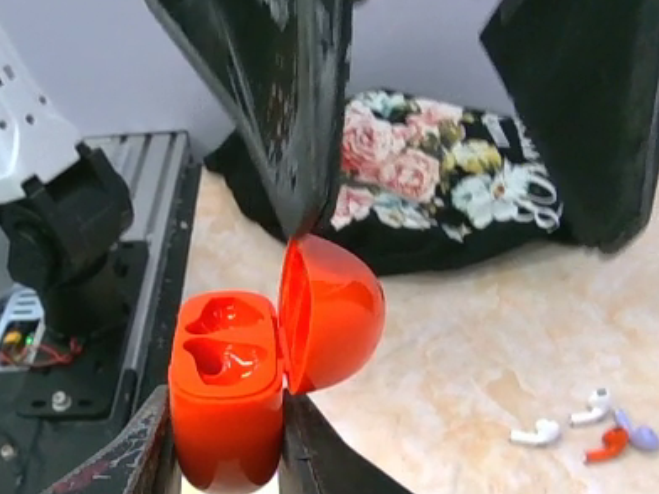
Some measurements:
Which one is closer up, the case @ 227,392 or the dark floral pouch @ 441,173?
case

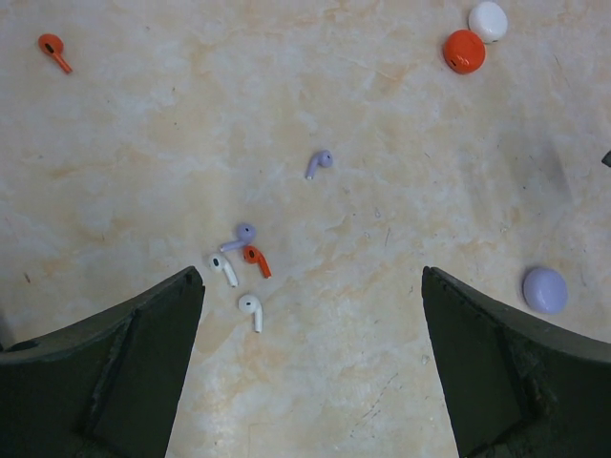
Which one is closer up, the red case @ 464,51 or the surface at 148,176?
surface at 148,176

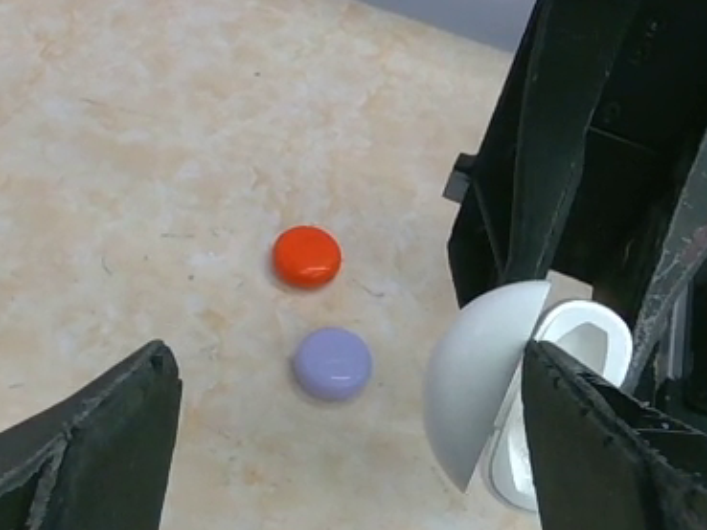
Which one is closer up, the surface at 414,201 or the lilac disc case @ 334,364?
lilac disc case @ 334,364

